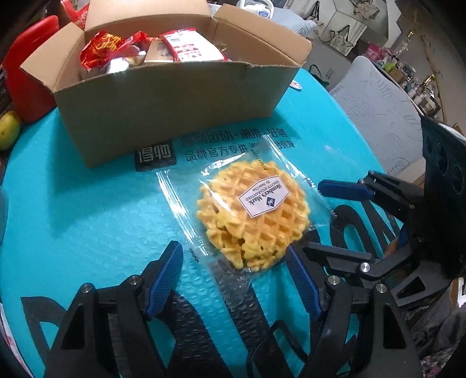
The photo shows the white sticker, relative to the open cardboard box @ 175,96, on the right.
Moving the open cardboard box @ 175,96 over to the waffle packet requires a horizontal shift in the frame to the right.
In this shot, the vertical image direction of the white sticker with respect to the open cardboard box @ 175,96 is down.
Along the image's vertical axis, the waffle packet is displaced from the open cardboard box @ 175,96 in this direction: down.
